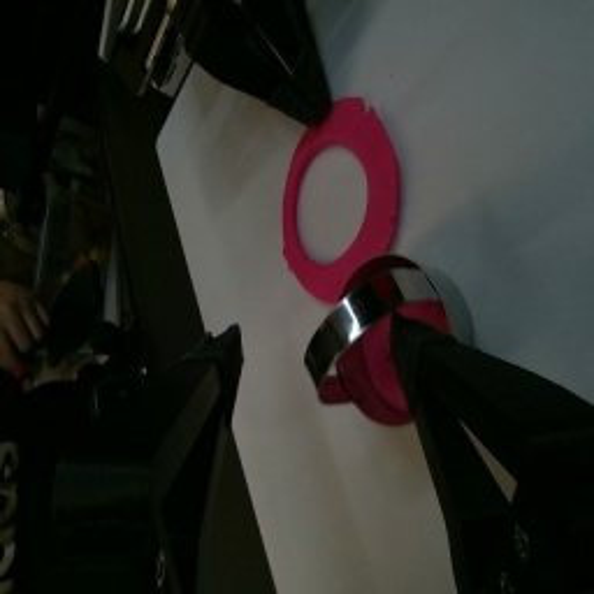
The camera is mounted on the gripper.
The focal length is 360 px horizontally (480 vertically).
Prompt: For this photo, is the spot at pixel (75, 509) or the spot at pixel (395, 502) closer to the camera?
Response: The spot at pixel (75, 509)

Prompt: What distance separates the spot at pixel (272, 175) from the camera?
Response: 0.244 metres

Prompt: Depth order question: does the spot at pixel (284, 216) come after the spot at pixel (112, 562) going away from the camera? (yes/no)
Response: Yes

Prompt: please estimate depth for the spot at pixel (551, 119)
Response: 0.145 metres

